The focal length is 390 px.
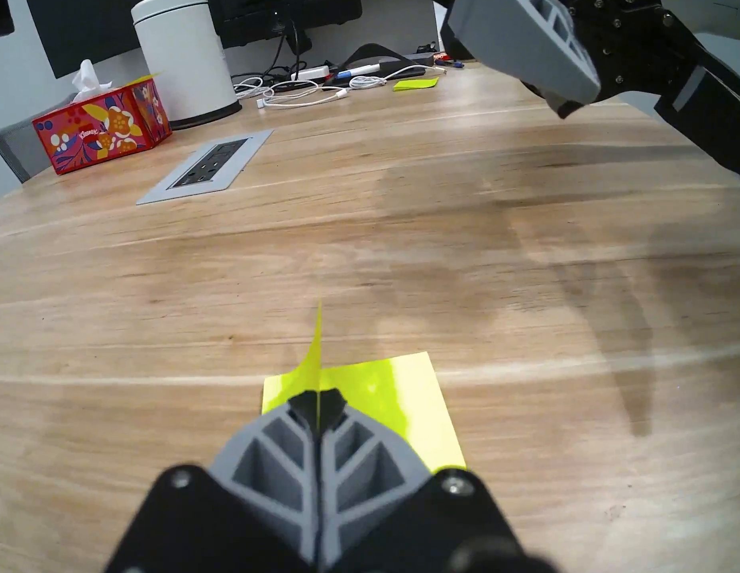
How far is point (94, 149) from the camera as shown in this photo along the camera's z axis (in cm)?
65.3

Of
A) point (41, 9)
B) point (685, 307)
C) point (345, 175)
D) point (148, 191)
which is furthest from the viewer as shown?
point (41, 9)

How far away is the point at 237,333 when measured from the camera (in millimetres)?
211

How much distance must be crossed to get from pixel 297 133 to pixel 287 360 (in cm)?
45.4

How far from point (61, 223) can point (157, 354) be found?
35.9 cm

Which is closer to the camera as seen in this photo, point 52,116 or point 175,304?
point 175,304

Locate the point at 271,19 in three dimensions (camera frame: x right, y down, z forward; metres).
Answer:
(-0.255, -0.741, 0.991)

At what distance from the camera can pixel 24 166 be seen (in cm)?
76.0

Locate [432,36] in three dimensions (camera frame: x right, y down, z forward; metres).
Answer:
(0.196, -0.735, 1.110)

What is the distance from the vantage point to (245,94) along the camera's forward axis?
991 mm

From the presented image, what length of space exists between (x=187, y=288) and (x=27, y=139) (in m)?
0.940

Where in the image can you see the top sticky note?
(316, 356)

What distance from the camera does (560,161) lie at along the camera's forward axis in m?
0.352

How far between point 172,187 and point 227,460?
0.454 m

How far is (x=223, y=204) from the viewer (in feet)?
1.222

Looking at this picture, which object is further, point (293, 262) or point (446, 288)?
point (293, 262)

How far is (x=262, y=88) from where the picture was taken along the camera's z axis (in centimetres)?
101.6

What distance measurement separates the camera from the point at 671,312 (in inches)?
7.38
